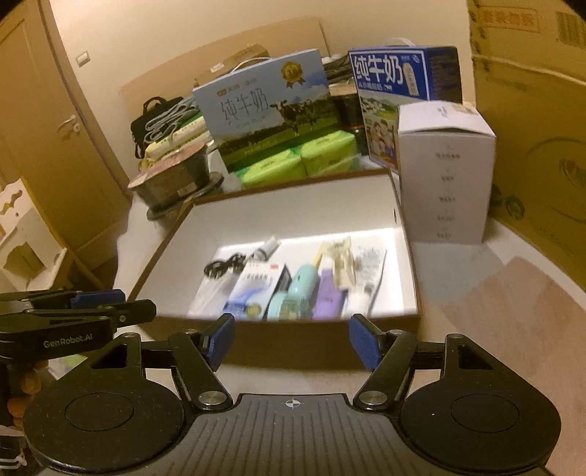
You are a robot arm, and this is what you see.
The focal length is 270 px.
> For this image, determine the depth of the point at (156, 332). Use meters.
The point at (156, 332) sits about 0.310m away.
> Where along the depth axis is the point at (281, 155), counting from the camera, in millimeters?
Its depth is about 558mm.
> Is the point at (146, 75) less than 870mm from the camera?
Nope.
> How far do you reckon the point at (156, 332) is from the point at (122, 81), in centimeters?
roughly 161.2cm
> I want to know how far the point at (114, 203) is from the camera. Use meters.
Looks like 1.520m.
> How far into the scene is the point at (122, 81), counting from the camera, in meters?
It's roughly 1.141m from the lens.
